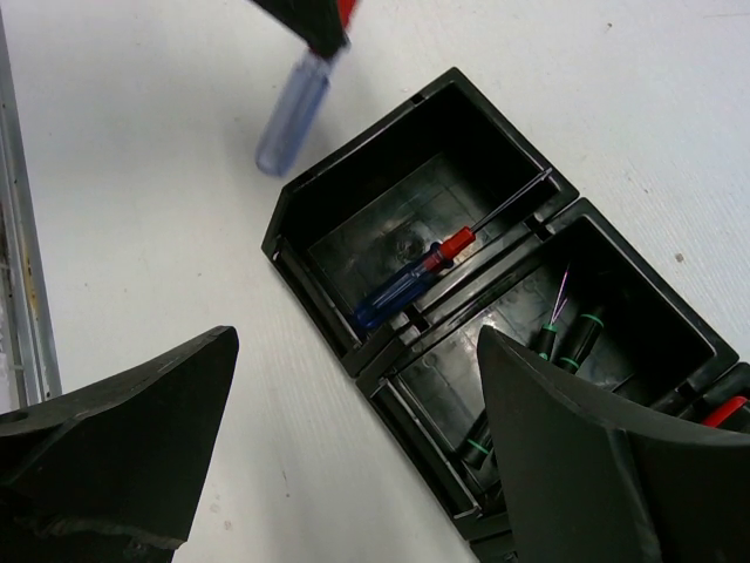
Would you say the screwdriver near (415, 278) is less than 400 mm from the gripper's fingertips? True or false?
True.
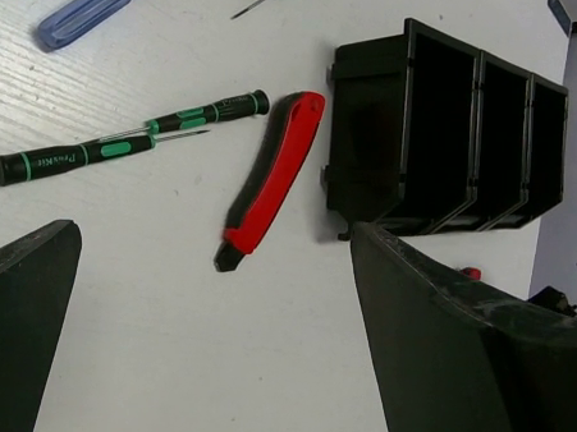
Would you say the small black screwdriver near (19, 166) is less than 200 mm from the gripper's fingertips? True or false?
True.
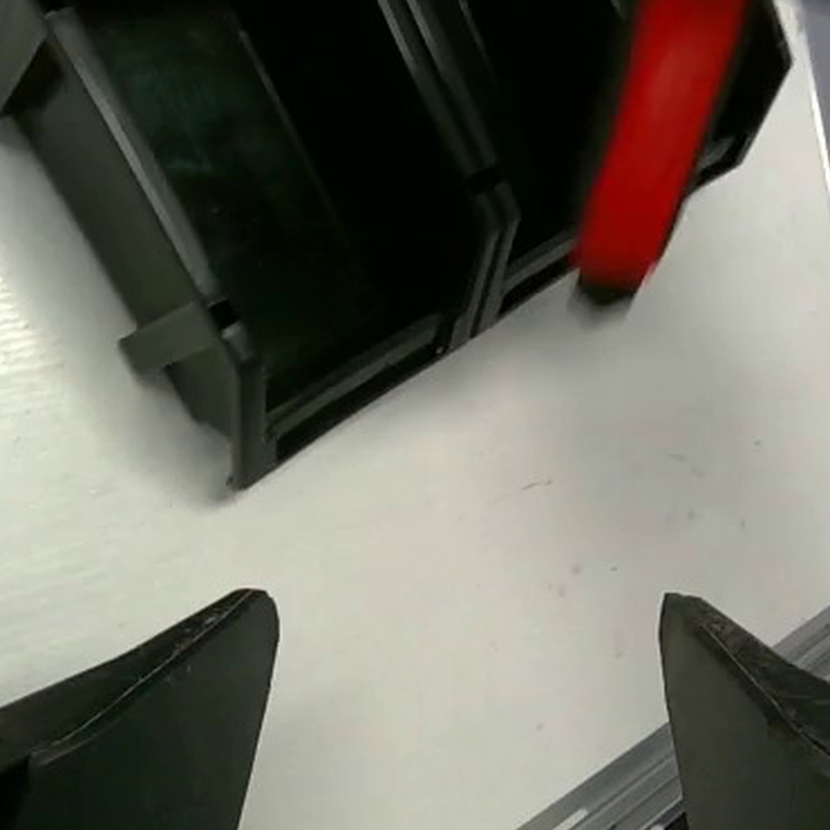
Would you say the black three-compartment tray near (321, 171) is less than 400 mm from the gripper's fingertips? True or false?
True.
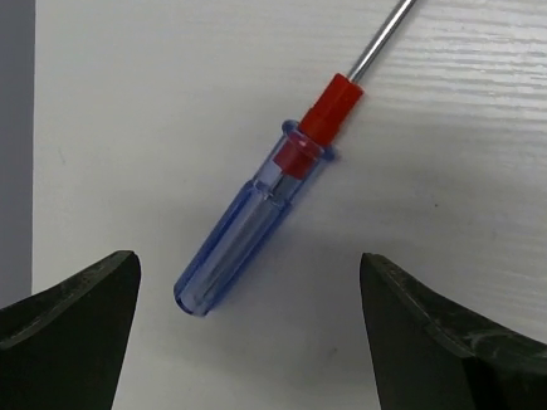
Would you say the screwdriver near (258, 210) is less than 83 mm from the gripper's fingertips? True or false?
True.
